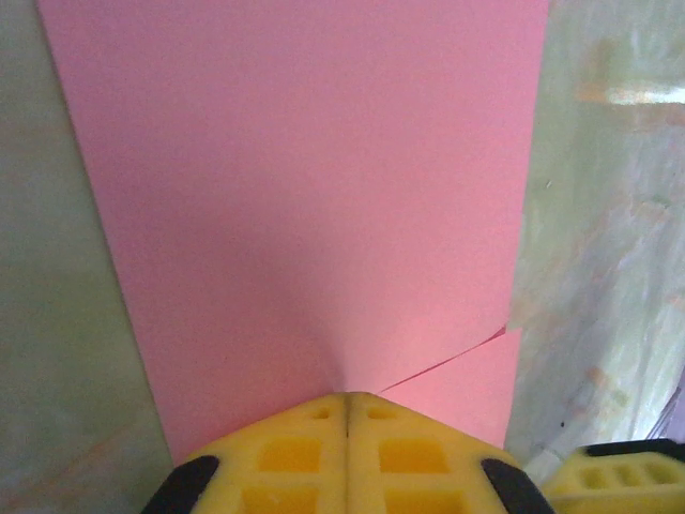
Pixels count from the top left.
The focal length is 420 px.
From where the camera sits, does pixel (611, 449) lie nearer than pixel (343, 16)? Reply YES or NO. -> NO
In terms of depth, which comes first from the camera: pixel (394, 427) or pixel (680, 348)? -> Between pixel (394, 427) and pixel (680, 348), the one that comes first in depth is pixel (394, 427).
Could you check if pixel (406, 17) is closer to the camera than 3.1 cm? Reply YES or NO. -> NO
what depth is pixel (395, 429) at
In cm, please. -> The depth at pixel (395, 429) is 7.3 cm.
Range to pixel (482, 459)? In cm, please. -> Pixel (482, 459) lies at roughly 6.3 cm from the camera.
